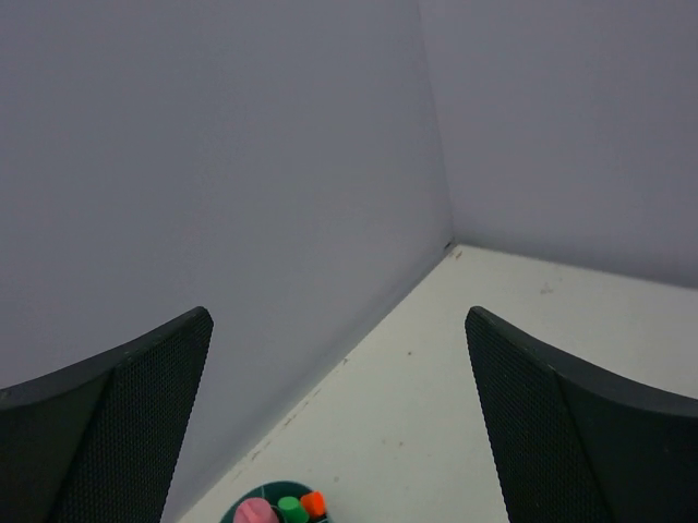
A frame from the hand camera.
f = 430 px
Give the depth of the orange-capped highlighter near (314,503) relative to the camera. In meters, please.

From the lens, the orange-capped highlighter near (314,503) is about 0.490 m away.

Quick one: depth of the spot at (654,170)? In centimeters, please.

The camera sees the spot at (654,170) at a depth of 73.8 cm.

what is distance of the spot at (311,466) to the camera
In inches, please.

The z-distance from the camera to the spot at (311,466) is 25.5 in.

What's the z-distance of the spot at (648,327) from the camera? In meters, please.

From where the picture was taken, the spot at (648,327) is about 0.718 m away.

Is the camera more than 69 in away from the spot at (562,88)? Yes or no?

no

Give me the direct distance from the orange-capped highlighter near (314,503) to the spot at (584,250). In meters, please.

The distance from the orange-capped highlighter near (314,503) to the spot at (584,250) is 0.744 m.

